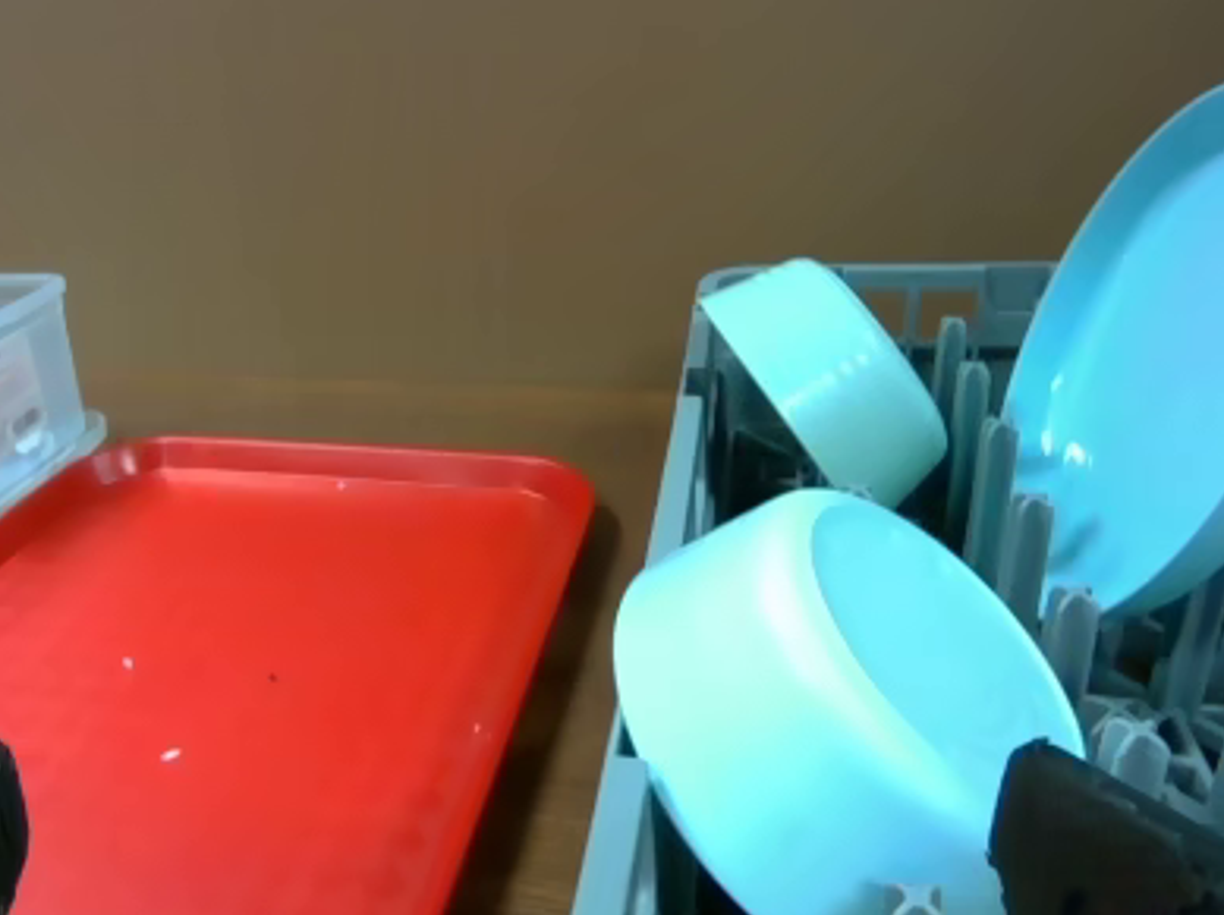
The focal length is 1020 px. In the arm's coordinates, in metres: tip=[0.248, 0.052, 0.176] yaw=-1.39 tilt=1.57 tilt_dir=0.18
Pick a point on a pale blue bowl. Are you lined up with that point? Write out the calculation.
Pale blue bowl: at (1194, 341)
Going straight down, the gripper lands: below the picture
Offset right in the picture ≈ 0.228 m
Offset up in the picture ≈ 0.254 m
Picture right, in the arm's axes = (cos(yaw), sin(yaw)) = (cos(-1.39), sin(-1.39)) = (0.180, -0.984)
Picture up, in the arm's axes = (-sin(yaw), cos(yaw)) = (0.984, 0.180)
Move = offset right * picture right + offset up * picture up = 0.228 * (0.180, -0.984) + 0.254 * (0.984, 0.180) = (0.291, -0.179) m
Target = tip + move = (0.248, 0.052) + (0.291, -0.179) = (0.539, -0.127) m
Distance to move = sqrt(0.291^2 + (-0.179)^2) = 0.342 m
Lined up (within 0.02 m)? 0.342 >= 0.02, so no
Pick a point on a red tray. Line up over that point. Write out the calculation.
Red tray: at (237, 627)
Going straight down, the gripper lands: below the picture
Offset right in the picture ≈ -0.134 m
Offset up in the picture ≈ 0.292 m
Picture right, in the arm's axes = (cos(yaw), sin(yaw)) = (cos(-1.39), sin(-1.39)) = (0.180, -0.984)
Picture up, in the arm's axes = (-sin(yaw), cos(yaw)) = (0.984, 0.180)
Move = offset right * picture right + offset up * picture up = -0.134 * (0.180, -0.984) + 0.292 * (0.984, 0.180) = (0.263, 0.184) m
Target = tip + move = (0.248, 0.052) + (0.263, 0.184) = (0.511, 0.236) m
Distance to move = sqrt(0.263^2 + 0.184^2) = 0.321 m
Lined up before the move (within 0.02 m)? 0.321 >= 0.02, so no
